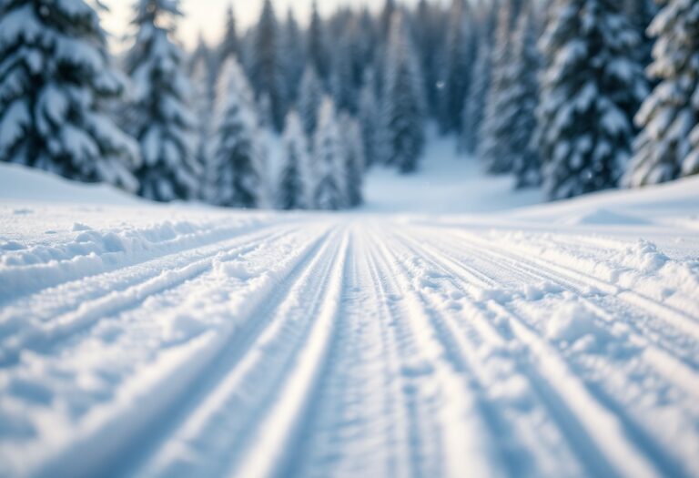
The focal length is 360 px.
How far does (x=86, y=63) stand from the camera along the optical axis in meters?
9.80

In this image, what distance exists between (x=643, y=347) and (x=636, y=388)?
1.24 ft

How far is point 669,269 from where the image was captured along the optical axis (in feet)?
8.38

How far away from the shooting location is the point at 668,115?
995 cm

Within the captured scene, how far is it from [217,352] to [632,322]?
2140 millimetres

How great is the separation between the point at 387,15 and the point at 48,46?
69.8 m

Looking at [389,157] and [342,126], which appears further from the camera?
[389,157]

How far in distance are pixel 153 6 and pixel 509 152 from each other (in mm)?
23953

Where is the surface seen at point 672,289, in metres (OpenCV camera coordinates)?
(2.03, 0.32, 2.28)

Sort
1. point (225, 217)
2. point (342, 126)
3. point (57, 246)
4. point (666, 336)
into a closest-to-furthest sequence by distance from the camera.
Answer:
1. point (666, 336)
2. point (57, 246)
3. point (225, 217)
4. point (342, 126)

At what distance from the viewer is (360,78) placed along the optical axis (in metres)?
59.1

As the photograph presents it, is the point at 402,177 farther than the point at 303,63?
No

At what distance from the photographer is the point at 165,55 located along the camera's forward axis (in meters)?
14.7

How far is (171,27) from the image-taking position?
49.6 feet

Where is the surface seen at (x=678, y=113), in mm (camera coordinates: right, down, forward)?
(8972, -3425, 9883)

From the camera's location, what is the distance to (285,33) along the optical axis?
190 ft

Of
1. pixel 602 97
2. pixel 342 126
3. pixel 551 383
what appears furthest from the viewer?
pixel 342 126

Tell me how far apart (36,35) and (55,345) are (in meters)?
11.9

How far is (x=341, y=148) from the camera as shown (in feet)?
97.8

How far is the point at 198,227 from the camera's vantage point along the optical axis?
5113 millimetres

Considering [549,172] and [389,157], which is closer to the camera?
[549,172]

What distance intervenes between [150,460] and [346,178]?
2978cm

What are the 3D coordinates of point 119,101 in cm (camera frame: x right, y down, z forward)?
(-707, -423, 1115)
